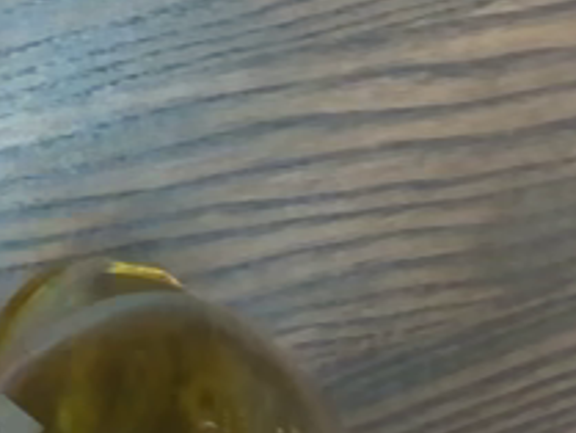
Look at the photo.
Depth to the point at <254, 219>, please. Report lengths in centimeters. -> Estimated at 20.9 centimeters.
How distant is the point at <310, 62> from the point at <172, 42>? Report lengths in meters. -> 0.033 meters or so.
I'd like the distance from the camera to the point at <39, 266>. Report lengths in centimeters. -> Close to 19.6 centimeters.
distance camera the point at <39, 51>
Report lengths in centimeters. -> 19.6 centimeters.
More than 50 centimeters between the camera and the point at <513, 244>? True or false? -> false
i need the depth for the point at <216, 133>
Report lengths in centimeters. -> Depth: 20.6 centimeters.
